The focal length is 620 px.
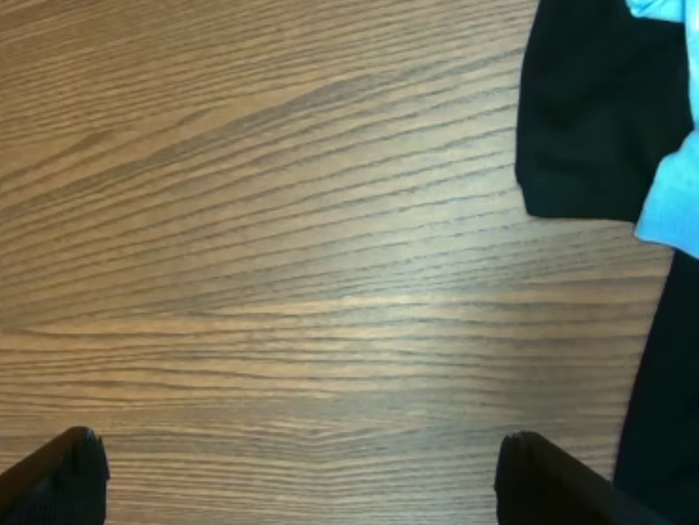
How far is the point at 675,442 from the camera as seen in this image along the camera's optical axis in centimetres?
30.4

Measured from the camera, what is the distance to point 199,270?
36.4 centimetres

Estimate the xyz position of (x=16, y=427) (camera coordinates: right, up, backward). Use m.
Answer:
(-0.228, -0.113, -0.404)

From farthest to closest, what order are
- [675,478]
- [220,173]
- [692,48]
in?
1. [220,173]
2. [675,478]
3. [692,48]

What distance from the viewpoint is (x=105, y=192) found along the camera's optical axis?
377mm

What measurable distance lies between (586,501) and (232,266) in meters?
0.304

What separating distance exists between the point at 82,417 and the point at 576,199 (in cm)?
32.4

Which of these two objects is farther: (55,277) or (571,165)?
(55,277)

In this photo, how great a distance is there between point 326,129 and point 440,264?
0.317ft

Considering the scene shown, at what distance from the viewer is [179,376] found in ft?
1.218

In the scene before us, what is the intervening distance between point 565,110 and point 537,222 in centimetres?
5.6

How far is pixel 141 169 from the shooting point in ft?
1.214

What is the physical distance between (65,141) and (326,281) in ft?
0.646

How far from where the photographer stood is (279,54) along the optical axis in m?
0.345

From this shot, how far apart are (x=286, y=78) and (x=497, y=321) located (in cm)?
17.6

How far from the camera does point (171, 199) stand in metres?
0.366

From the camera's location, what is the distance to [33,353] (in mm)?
397

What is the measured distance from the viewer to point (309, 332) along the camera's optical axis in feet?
1.147

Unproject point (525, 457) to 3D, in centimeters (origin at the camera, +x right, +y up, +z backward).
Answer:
(2.4, -2.7, -8.8)

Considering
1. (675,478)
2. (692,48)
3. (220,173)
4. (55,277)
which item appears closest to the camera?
(692,48)

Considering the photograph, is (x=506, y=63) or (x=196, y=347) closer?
(x=506, y=63)

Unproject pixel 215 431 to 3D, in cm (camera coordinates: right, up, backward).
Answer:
(-8.2, -10.1, -36.8)

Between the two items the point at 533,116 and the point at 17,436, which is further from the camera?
the point at 17,436
